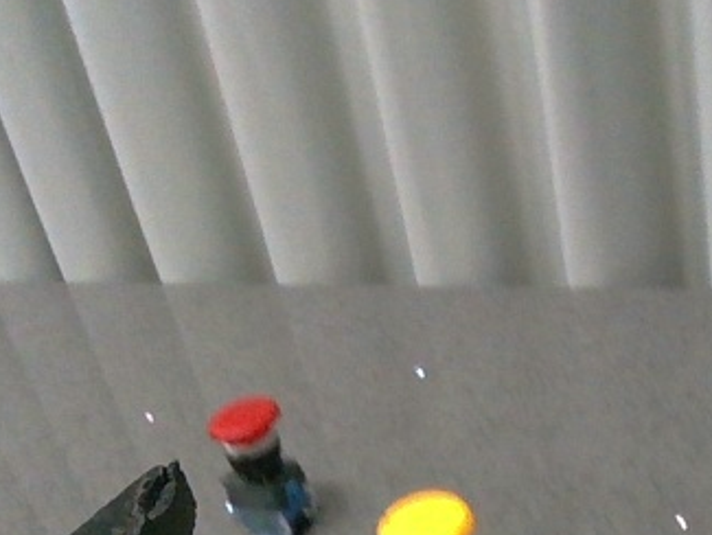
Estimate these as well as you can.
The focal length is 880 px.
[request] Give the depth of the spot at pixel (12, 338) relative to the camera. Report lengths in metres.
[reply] 0.868
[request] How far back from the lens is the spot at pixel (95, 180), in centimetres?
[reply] 87.3
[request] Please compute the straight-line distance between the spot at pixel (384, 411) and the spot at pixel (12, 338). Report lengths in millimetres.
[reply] 451
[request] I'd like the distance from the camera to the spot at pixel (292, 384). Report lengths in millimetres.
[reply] 644
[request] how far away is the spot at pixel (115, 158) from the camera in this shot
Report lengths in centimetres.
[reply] 85.6
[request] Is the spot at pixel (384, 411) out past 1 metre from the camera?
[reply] No.
